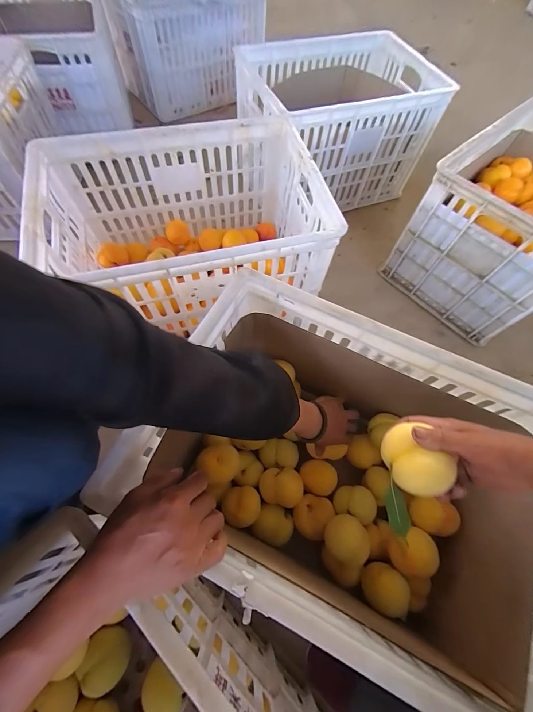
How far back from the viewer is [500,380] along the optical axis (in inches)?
14.48

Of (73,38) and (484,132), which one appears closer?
(484,132)

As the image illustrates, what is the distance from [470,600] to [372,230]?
91.7 cm

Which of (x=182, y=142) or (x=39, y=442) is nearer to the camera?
(x=39, y=442)

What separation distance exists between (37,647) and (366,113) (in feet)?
3.324

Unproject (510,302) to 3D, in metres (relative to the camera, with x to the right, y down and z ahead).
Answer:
(0.532, -0.116, 0.623)

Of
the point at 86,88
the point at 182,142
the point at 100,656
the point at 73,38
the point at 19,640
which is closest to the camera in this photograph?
the point at 19,640

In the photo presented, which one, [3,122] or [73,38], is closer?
[3,122]

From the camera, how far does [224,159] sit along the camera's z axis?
0.635 m

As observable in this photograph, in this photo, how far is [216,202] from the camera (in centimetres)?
73.1

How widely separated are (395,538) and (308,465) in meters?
0.173

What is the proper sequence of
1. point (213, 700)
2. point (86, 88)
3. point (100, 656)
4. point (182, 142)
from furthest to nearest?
1. point (86, 88)
2. point (182, 142)
3. point (100, 656)
4. point (213, 700)

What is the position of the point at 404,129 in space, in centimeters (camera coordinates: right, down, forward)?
(37.2, -60.8, 76.9)

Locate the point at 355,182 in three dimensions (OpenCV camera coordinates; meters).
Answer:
(0.268, -0.525, 0.863)

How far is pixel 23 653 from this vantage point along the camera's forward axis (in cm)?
19.5

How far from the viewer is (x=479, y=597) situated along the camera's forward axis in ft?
1.386

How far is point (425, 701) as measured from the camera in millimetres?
233

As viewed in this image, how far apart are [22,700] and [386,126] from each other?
109.4 centimetres

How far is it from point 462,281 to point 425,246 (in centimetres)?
12.1

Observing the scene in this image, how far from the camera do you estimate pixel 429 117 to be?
0.771 meters

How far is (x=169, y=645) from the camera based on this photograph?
0.242 m

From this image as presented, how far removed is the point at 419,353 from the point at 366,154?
0.694 metres

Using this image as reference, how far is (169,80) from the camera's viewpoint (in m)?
1.043
